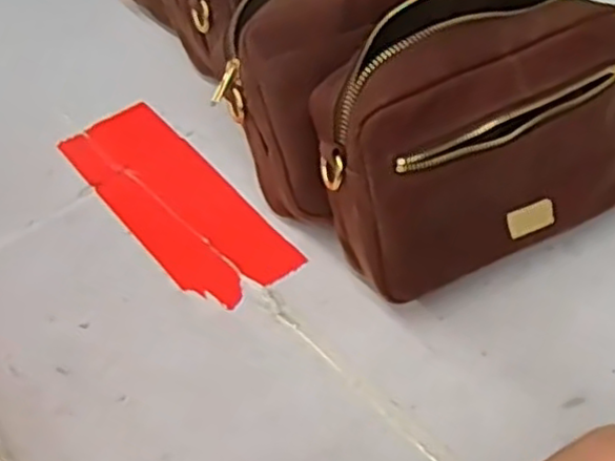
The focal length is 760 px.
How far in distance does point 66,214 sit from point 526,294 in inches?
11.45

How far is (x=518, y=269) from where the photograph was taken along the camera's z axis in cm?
44.1

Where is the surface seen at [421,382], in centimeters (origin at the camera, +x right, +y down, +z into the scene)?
(6.1, 8.2, 40.2)

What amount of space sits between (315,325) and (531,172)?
146 mm

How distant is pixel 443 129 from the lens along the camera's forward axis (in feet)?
1.191

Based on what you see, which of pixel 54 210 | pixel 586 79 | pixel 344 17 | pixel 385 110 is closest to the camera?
pixel 385 110

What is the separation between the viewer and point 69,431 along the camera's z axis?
391 mm

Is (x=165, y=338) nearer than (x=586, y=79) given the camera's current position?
No

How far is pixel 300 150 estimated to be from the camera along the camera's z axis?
0.425 metres

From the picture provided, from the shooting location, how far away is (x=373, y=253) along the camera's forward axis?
0.394 m

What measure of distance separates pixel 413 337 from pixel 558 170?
0.122 meters

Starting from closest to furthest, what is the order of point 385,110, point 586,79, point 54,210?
1. point 385,110
2. point 586,79
3. point 54,210

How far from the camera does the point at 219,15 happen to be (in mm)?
494

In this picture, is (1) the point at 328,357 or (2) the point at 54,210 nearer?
(1) the point at 328,357

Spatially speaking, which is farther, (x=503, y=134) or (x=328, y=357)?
(x=328, y=357)

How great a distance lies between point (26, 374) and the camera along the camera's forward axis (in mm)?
415

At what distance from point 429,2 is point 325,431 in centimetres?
23.6

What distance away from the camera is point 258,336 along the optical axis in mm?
423

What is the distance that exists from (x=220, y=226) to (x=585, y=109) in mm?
226

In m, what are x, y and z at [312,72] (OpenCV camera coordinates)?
(0.003, -0.087, 0.420)

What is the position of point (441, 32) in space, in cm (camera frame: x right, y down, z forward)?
(6.5, -9.7, 36.8)

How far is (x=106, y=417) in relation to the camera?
1.296 feet
